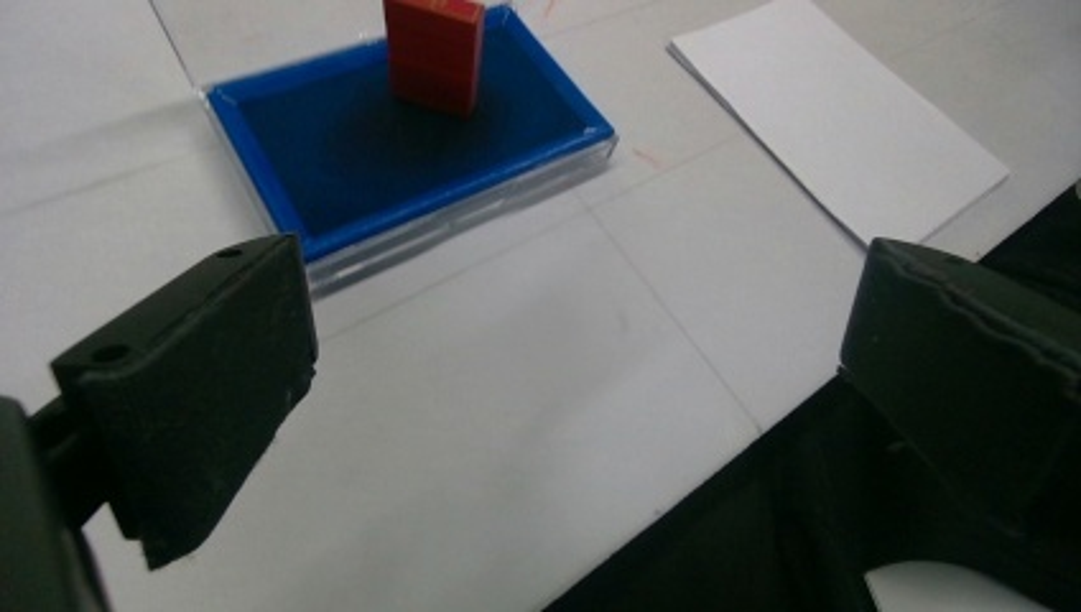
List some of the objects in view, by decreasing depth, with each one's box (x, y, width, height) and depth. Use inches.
white paper stack: [671, 0, 339, 245]; 10.4 in
blue ink pad: [207, 5, 410, 286]; 7.7 in
red block: [382, 0, 102, 117]; 7.5 in

